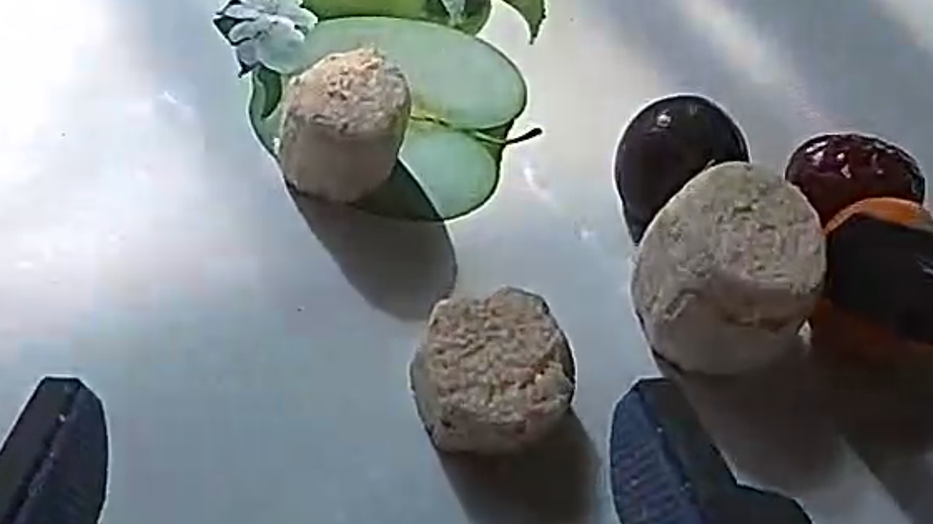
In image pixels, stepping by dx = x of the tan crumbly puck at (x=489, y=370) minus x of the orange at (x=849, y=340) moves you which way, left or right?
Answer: left
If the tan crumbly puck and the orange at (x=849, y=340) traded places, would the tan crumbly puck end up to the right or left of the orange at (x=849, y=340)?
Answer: right
